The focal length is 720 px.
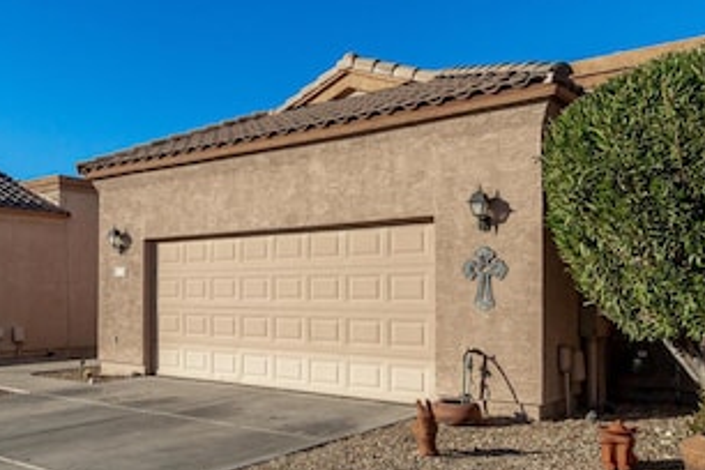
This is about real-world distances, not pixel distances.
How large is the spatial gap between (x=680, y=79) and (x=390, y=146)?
3768 mm

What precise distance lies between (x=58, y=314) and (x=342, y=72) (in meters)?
9.17

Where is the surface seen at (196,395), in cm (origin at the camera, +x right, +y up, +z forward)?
(-239, -246, 1060)

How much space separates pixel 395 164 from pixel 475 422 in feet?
12.2

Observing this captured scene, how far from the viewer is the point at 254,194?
1159 centimetres

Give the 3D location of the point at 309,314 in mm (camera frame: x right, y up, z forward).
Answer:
(-677, -1224, 10920)

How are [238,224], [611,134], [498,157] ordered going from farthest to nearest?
[238,224]
[498,157]
[611,134]

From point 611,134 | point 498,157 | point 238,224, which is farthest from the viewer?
point 238,224

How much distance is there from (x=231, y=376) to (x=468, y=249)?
15.1ft

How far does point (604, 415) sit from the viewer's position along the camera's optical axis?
372 inches

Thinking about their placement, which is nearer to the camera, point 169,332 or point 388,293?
point 388,293

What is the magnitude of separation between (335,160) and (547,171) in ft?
10.7

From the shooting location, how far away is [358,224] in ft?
34.8

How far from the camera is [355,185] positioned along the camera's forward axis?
417 inches

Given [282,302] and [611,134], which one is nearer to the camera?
[611,134]

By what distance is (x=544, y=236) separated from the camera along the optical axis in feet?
30.2

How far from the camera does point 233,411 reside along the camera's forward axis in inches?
367

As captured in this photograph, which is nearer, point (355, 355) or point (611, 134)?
point (611, 134)

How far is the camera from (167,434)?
778 cm

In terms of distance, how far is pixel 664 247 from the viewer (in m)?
7.53

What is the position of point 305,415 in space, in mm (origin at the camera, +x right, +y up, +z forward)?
(-619, -2335, 9070)

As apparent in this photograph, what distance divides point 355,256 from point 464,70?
3909mm

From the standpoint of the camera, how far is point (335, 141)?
10859 millimetres
